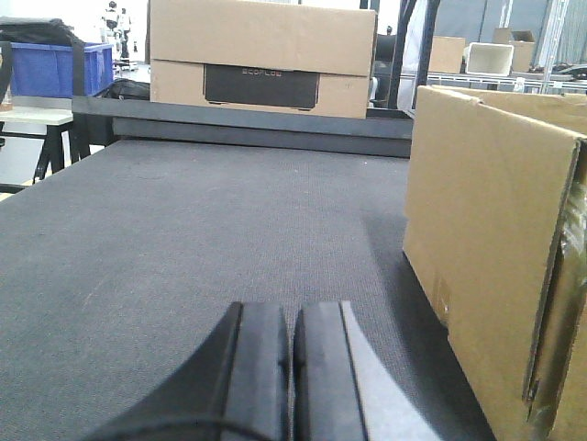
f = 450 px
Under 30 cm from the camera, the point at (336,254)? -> no
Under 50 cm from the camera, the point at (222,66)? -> no
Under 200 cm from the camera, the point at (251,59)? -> yes
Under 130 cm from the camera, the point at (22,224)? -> yes
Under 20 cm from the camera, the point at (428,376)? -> no
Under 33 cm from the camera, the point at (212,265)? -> no
